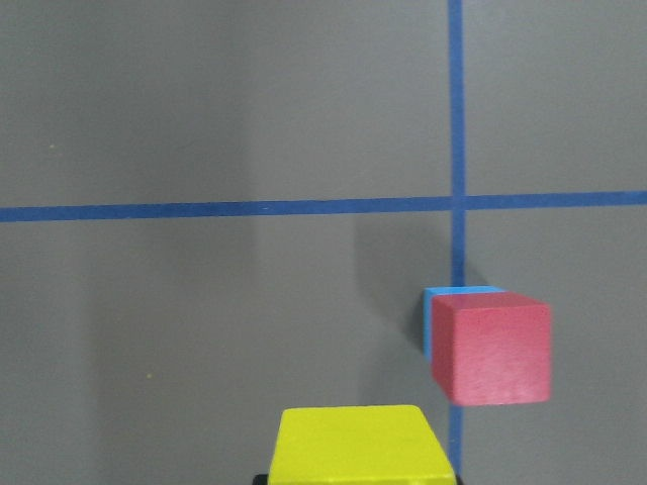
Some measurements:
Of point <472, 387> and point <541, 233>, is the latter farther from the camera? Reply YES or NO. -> YES.
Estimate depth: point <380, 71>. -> 0.330 m.
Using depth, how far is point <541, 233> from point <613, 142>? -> Estimated: 0.082 m.
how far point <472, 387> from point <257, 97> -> About 0.233 m apart.
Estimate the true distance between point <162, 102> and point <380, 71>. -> About 0.155 m.
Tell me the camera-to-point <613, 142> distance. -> 0.333 m, roughly.
